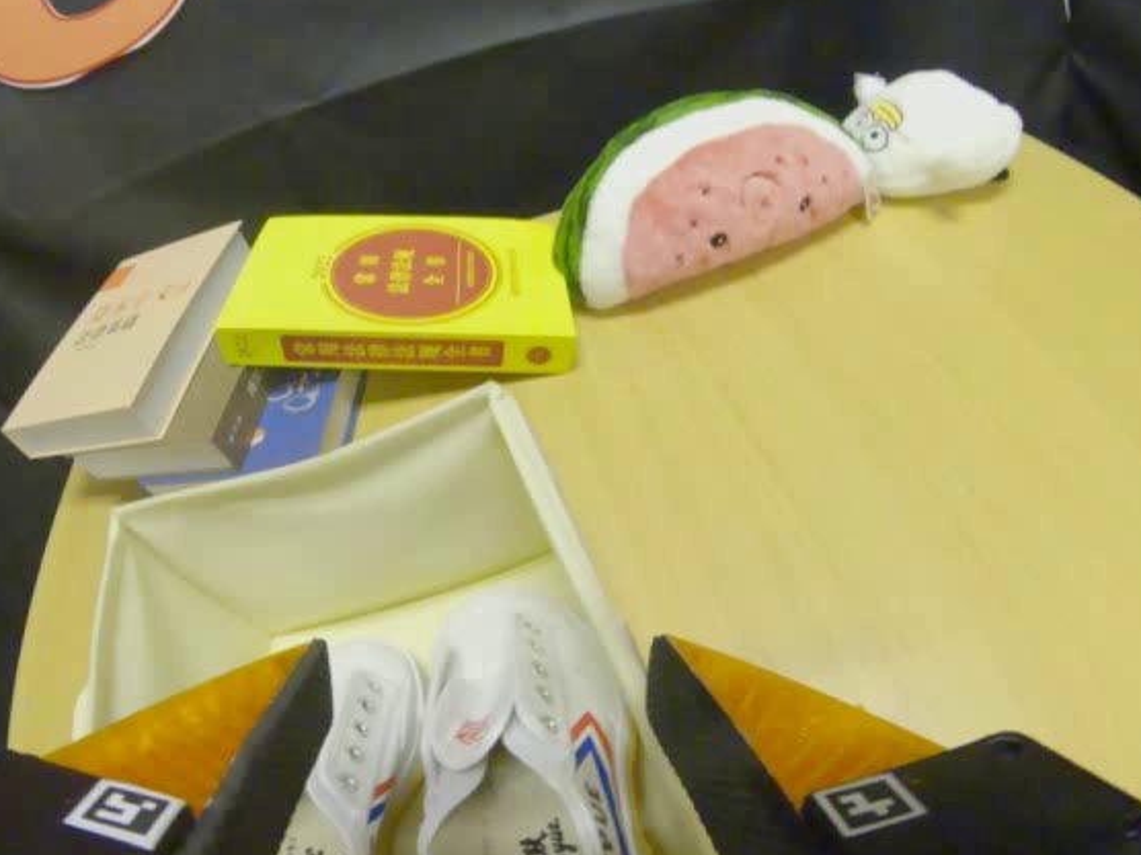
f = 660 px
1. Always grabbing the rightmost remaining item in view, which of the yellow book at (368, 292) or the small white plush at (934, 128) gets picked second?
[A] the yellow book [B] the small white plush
[A] the yellow book
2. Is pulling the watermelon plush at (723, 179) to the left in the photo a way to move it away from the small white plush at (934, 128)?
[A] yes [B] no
[A] yes
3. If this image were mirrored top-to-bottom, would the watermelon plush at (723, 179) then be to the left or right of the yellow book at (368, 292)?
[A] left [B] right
[B] right
